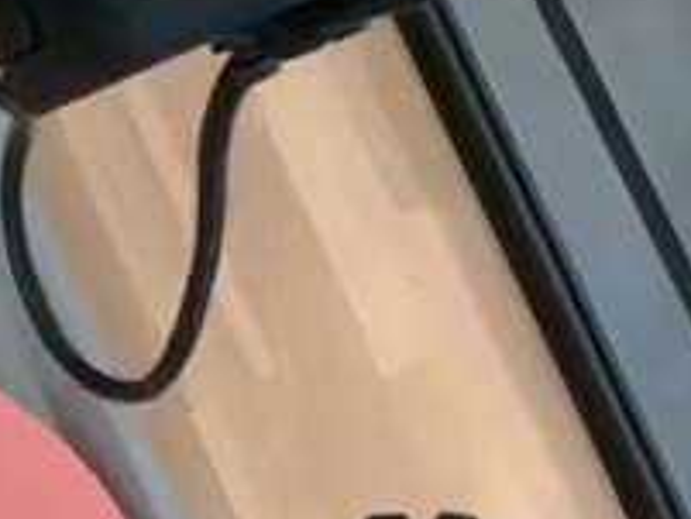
1. Depth of point column 658, row 235 from the viewer?
about 184.6 centimetres
2. Depth of point column 94, row 194 from the viewer?
about 43.8 centimetres
3. Depth of point column 355, row 49 from the viewer?
about 54.1 centimetres
4. Depth of point column 445, row 400 from the viewer?
about 49.6 centimetres
5. Depth of point column 159, row 348 from the viewer?
about 42.8 centimetres
6. Depth of point column 297, row 513 from the viewer?
about 43.4 centimetres
7. Tell me the distance between point column 159, row 348 and point column 94, row 194.
about 6.6 centimetres
